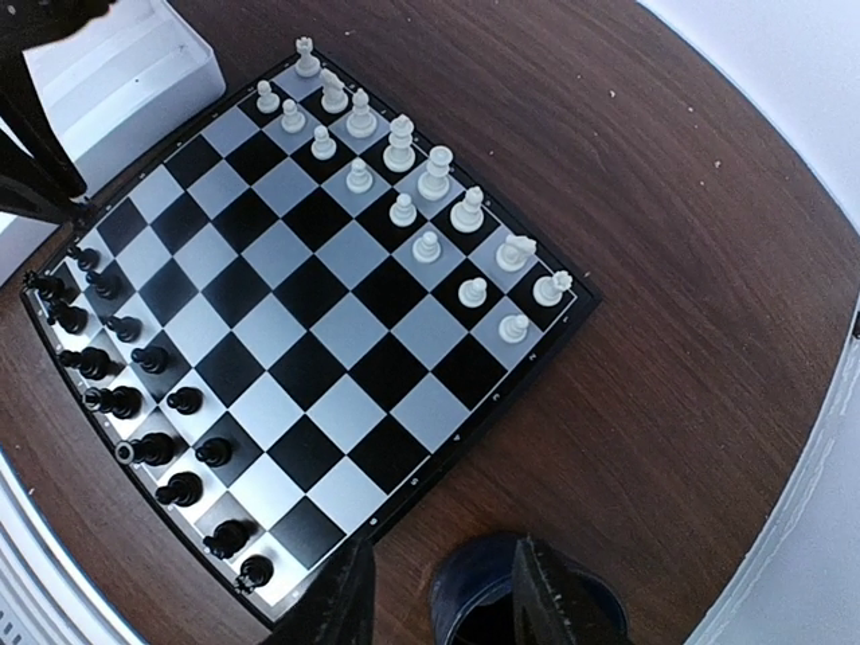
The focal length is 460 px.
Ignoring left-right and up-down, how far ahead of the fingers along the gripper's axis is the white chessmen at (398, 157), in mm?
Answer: Roughly 217 mm.
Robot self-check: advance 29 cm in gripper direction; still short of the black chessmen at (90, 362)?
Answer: No.
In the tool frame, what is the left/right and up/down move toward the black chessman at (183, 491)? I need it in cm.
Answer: 13.8 cm left; 8.0 cm down.
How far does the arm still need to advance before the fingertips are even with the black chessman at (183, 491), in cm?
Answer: Roughly 8.9 cm.
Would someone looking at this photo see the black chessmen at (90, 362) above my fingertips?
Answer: Yes.
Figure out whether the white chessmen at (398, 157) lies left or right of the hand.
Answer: Left.
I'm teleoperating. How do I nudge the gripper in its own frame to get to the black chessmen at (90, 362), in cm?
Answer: 20.5 cm left; 2.1 cm down; 12.2 cm forward.
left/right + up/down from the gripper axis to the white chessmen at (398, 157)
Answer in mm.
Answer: 26 mm left; 71 mm up.
